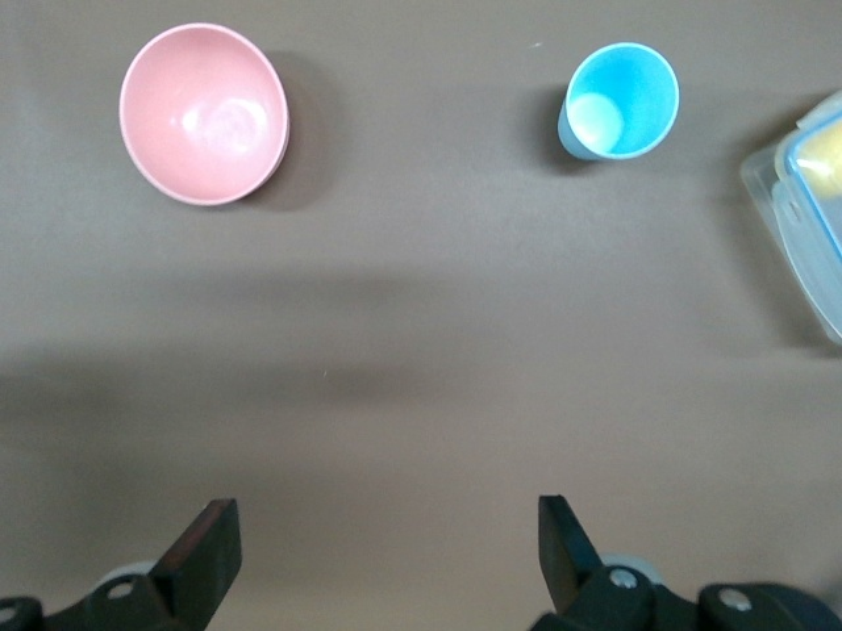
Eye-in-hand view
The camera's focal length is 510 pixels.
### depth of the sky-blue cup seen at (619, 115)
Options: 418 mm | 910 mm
418 mm

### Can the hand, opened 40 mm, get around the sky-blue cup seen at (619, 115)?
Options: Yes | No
No

